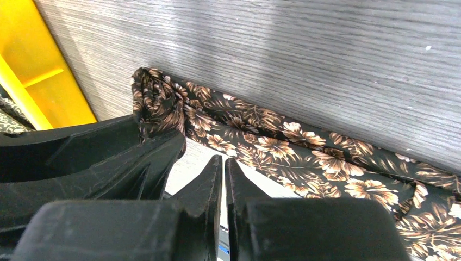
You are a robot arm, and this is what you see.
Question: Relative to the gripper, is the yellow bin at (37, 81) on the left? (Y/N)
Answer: Y

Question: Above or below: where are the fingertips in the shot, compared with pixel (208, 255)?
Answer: above

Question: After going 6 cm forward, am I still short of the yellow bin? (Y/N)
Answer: Y

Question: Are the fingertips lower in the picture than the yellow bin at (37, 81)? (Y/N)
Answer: Y

